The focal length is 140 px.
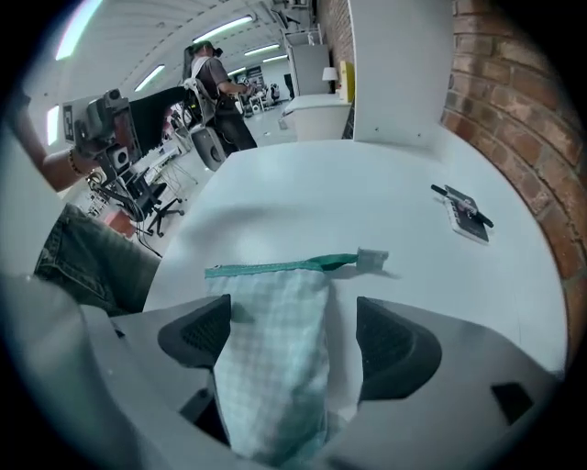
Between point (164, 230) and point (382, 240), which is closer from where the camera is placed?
point (382, 240)

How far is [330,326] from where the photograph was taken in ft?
0.36

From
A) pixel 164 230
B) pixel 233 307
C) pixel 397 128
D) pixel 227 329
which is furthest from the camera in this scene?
pixel 164 230

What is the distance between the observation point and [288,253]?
0.16m

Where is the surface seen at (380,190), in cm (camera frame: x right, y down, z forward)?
(13.7, -6.7, 19.3)

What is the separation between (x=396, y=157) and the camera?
24.4 cm

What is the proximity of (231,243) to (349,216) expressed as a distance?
0.542ft

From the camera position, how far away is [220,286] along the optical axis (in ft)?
0.42

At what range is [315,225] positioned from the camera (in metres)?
0.18

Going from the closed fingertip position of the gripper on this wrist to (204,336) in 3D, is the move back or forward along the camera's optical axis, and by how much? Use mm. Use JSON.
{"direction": "back", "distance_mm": 56}

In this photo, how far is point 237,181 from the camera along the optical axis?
27.8 centimetres

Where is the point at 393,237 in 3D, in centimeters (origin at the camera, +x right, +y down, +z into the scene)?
(12.0, 0.5, 14.6)

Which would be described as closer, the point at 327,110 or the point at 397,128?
the point at 397,128

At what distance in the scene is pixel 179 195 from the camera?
7.313ft

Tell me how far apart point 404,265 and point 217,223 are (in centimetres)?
26.4

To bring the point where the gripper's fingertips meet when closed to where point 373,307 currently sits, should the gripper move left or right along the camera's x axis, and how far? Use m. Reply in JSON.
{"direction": "right", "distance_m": 0.050}

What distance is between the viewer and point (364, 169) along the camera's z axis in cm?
23.0

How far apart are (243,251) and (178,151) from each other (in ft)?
19.51

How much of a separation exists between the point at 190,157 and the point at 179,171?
2.883 feet

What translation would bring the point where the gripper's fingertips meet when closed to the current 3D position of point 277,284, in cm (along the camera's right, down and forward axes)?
(-0.7, -0.9, 0.9)

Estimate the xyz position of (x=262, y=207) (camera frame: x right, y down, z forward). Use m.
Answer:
(-0.047, -0.040, 0.213)

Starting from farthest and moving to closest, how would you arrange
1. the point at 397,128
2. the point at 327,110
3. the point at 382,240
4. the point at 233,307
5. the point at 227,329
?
1. the point at 327,110
2. the point at 397,128
3. the point at 382,240
4. the point at 233,307
5. the point at 227,329

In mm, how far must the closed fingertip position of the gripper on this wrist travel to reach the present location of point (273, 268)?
31

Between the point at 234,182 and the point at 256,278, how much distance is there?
237 mm

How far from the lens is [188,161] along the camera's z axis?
3.31m

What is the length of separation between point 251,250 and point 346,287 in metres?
0.12

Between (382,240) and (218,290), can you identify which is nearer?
(218,290)
